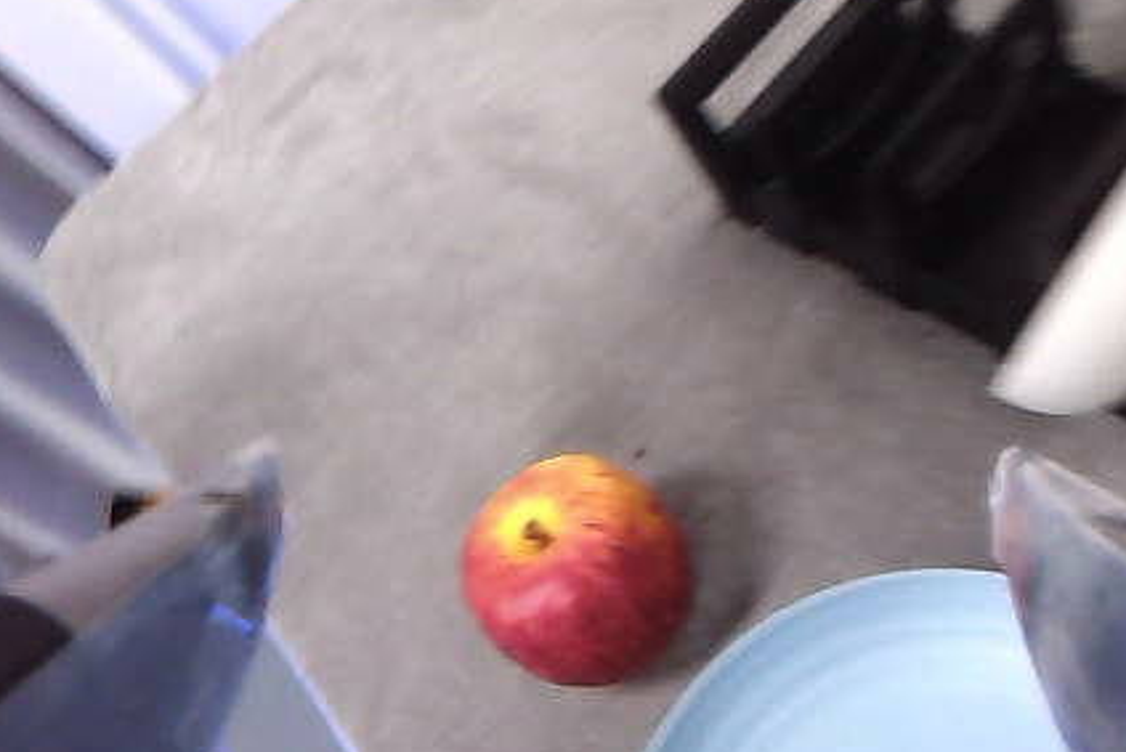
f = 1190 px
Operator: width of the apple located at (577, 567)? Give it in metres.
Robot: 0.077 metres
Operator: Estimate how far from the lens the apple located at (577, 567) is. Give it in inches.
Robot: 14.8 inches
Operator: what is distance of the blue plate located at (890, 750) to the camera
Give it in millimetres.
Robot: 359 millimetres
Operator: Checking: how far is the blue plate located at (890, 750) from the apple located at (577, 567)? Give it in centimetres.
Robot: 10.8 centimetres
